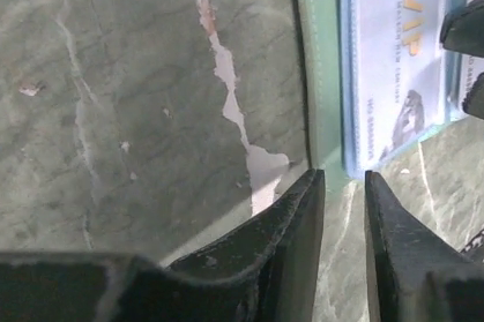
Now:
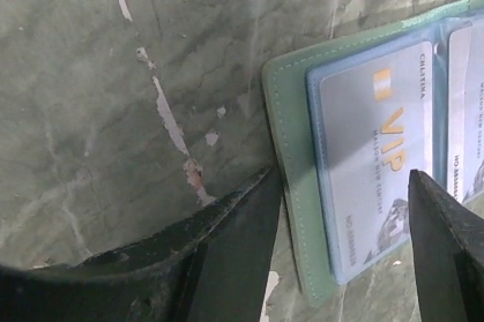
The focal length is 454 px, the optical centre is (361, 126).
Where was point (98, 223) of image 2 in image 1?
[98, 50]
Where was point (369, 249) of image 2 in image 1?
[384, 144]
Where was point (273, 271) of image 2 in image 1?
[282, 154]
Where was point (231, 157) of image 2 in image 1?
[248, 3]
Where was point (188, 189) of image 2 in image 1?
[200, 32]
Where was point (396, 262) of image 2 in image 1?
[404, 170]
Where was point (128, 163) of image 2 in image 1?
out of view
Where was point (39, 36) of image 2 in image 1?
out of view
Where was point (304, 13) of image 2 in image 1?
out of view
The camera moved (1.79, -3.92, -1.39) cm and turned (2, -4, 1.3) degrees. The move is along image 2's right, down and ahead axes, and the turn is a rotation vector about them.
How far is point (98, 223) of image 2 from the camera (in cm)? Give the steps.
In image 1: (98, 50)
Lens distortion: small
With the camera's turn undone = (98, 50) rotated by (-2, 4, -1.3) degrees = (139, 74)
Shift in y = 74 - 223 = -149 px
Pixels from centre = 74 - 126 = -52 px
Depth = (focal length × move down - pixels from centre × move ahead) / shift = (454 × (-3.92) - (-52) × (-1.39)) / (-149) = (-1779.68 - 72.28) / (-149) = -1851.96 / (-149) = 12.4 cm
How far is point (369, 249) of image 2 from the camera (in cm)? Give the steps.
In image 1: (384, 144)
Lens distortion: small
With the camera's turn undone = (384, 144) rotated by (-2, 4, -1.3) degrees = (417, 159)
Shift in y = 159 - 249 = -90 px
Pixels from centre = 159 - 126 = 33 px
Depth = (focal length × move down - pixels from centre × move ahead) / shift = (454 × (-3.92) - 33 × (-1.39)) / (-90) = (-1779.68 - (-45.87)) / (-90) = -1733.81 / (-90) = 19.3 cm
